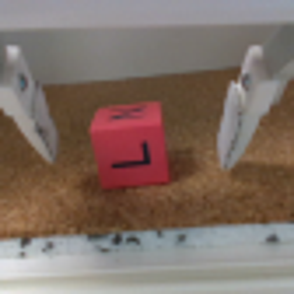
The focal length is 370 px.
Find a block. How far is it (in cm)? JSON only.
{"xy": [127, 141], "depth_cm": 17.6}
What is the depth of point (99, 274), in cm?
15.1
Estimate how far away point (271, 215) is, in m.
0.155
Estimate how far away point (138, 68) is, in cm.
42.4
